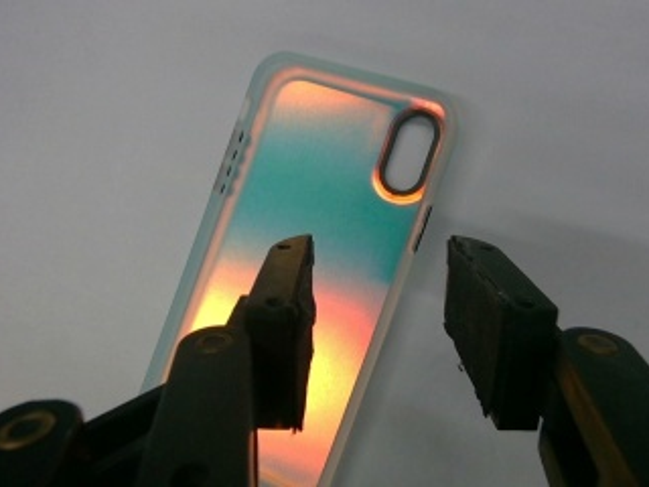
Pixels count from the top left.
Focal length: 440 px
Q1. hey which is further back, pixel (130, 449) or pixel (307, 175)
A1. pixel (307, 175)

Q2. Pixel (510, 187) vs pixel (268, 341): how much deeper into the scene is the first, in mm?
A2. 66

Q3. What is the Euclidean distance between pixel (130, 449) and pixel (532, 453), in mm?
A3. 121

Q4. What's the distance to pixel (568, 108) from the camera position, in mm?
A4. 136

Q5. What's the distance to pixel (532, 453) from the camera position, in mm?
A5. 133

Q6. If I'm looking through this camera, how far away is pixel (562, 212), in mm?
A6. 135

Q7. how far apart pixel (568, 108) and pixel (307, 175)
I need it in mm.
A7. 88

